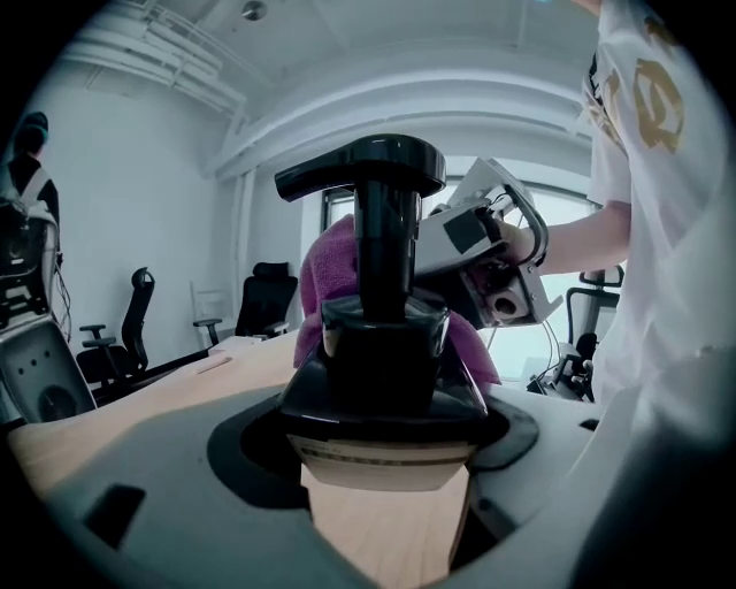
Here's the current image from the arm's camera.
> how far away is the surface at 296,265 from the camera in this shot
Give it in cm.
143.8 centimetres
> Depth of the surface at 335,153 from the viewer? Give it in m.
0.077 metres
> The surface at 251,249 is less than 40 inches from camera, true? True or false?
false
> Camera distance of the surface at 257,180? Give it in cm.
148.0 centimetres
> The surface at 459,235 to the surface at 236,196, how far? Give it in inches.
84.5 inches
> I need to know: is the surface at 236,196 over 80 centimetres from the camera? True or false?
true
